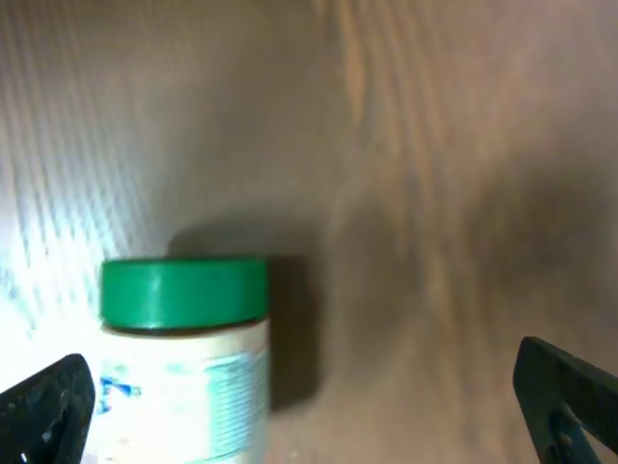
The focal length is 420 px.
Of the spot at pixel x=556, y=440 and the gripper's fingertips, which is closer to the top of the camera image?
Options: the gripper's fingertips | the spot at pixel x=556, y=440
the gripper's fingertips
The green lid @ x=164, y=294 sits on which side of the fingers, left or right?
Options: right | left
left
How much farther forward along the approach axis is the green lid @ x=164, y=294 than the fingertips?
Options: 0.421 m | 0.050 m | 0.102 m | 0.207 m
0.050 m
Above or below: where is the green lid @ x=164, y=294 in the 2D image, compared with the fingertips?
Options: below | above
above
